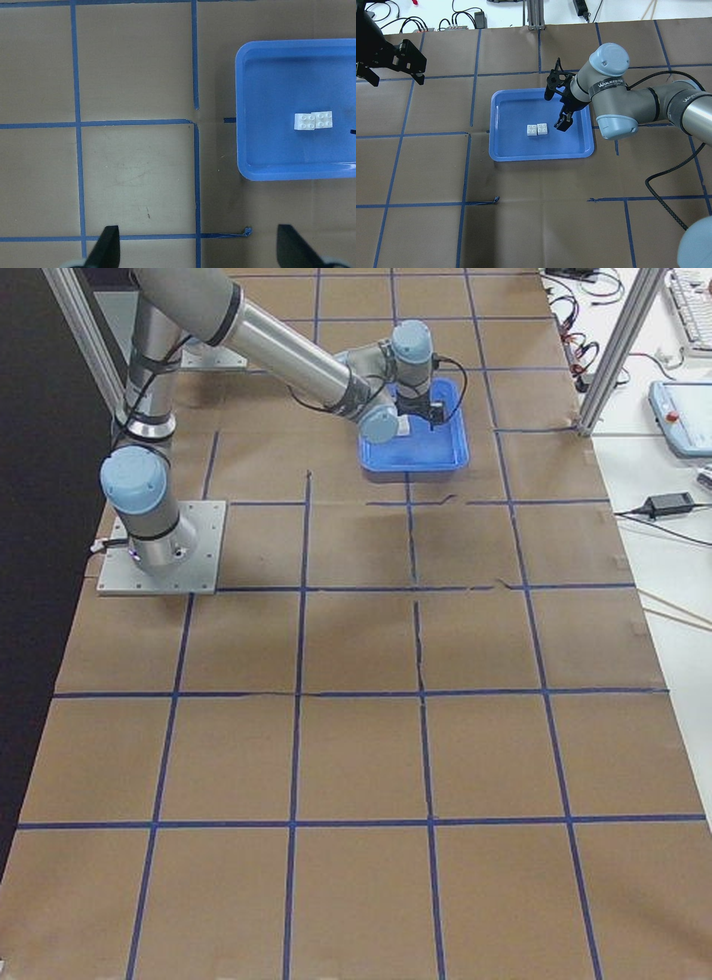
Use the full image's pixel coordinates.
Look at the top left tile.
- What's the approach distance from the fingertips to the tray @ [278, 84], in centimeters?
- Looks like 37.7 cm.
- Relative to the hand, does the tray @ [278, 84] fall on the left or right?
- Confirmed: right.
